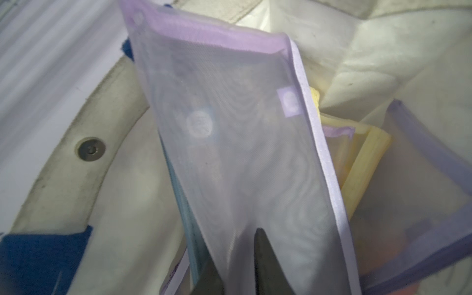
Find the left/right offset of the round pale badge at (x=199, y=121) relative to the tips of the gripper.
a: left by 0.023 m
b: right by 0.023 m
a
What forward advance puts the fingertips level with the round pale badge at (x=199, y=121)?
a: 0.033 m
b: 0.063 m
a
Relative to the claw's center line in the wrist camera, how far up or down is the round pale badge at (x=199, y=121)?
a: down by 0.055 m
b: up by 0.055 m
b
